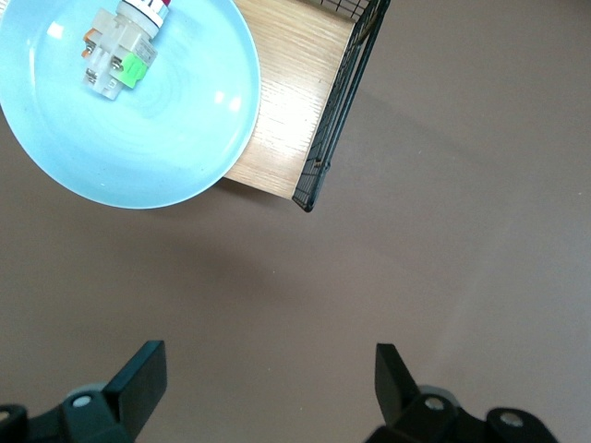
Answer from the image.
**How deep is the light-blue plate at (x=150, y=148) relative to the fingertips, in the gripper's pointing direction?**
0.13m.

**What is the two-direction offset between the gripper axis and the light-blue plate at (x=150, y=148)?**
Left by 0.10m, up by 0.10m.

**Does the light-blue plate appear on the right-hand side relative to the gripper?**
No.

